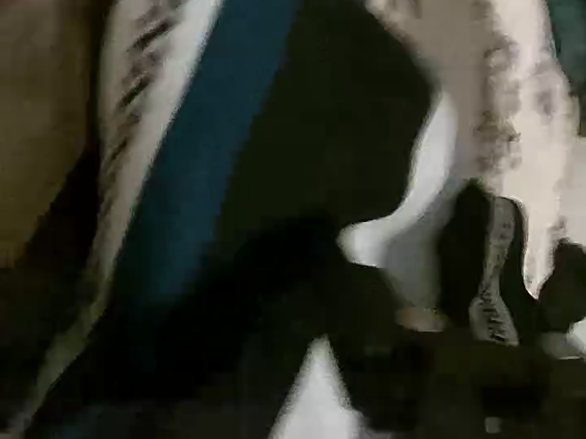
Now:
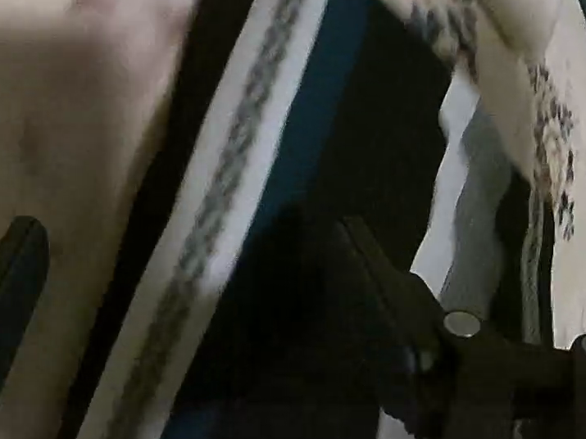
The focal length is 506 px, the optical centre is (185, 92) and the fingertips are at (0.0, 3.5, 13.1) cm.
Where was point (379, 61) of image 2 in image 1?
[312, 36]
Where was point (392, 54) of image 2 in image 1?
[327, 26]
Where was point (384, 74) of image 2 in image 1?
[318, 51]
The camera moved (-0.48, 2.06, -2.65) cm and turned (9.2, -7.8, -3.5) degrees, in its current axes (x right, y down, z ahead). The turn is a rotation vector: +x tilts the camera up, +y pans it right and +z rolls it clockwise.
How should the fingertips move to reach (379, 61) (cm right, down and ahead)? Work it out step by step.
In image 1: (312, 36)
Lens distortion: small
Without the rotation = (312, 36) rotated by (-9.2, 7.8, 3.5) degrees = (389, 127)
Disparity in y = 127 - 61 = 66 px
Pixels from centre = 127 - 92 = 35 px
Depth = (focal length · move down - pixels from centre · move ahead) / disparity = (506 · 2.06 - 35 · (-2.65)) / 66 = (1042.36 - (-92.75)) / 66 = 1135.11 / 66 = 17.2 cm
Right of the camera ≈ 6.9 cm
Down from the camera ≈ -1.1 cm
Offset = (right, down, depth) - fingertips = (6.9, -1.1, 17.2) - (0.0, 3.5, 13.1) = (6.9, -4.6, 4.1) cm
Between the fingers? no
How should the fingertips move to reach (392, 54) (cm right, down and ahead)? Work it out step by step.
In image 1: (327, 26)
Lens distortion: large, but it mostly cancels out here
Without the rotation = (327, 26) rotated by (-9.2, 7.8, 3.5) degrees = (405, 118)
Disparity in y = 118 - 54 = 64 px
Pixels from centre = 118 - 92 = 26 px
Depth = (focal length · move down - pixels from centre · move ahead) / disparity = (506 · 2.06 - 26 · (-2.65)) / 64 = (1042.36 - (-68.9)) / 64 = 1111.26 / 64 = 17.4 cm
Right of the camera ≈ 7.5 cm
Down from the camera ≈ -1.4 cm
Offset = (right, down, depth) - fingertips = (7.5, -1.4, 17.4) - (0.0, 3.5, 13.1) = (7.5, -4.9, 4.3) cm
Between the fingers? no
